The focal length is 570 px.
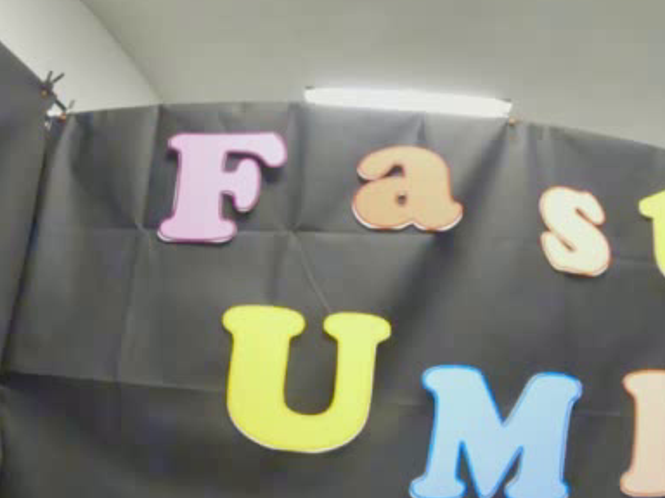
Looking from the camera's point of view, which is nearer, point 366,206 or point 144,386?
point 144,386

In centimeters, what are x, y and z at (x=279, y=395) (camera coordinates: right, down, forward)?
(-10.0, 32.5, 104.8)

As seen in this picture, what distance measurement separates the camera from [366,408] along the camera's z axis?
3.462 ft

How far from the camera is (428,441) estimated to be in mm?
1037

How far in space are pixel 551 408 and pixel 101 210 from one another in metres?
1.129

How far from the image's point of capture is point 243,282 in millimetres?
1157

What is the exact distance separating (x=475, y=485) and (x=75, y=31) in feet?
8.733

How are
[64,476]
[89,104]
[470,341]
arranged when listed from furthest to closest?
1. [89,104]
2. [470,341]
3. [64,476]

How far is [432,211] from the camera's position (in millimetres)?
1261

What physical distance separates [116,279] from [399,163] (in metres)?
0.724

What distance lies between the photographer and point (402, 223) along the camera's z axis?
1.244 meters

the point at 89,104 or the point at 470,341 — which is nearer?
the point at 470,341

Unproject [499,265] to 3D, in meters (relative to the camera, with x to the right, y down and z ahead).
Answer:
(0.374, 0.024, 1.203)

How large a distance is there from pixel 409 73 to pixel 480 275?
2.096 meters

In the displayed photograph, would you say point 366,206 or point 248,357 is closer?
point 248,357

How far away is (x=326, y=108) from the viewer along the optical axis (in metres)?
1.413

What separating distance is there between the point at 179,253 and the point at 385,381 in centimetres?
53.8

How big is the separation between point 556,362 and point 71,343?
3.447 ft

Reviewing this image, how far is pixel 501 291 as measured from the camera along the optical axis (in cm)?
117.9

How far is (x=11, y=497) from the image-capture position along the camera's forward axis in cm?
88.8

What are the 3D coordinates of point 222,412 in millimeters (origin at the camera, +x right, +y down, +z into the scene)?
(-212, 364, 1026)

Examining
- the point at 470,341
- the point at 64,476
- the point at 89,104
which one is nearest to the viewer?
the point at 64,476

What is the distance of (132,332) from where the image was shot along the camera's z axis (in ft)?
3.561
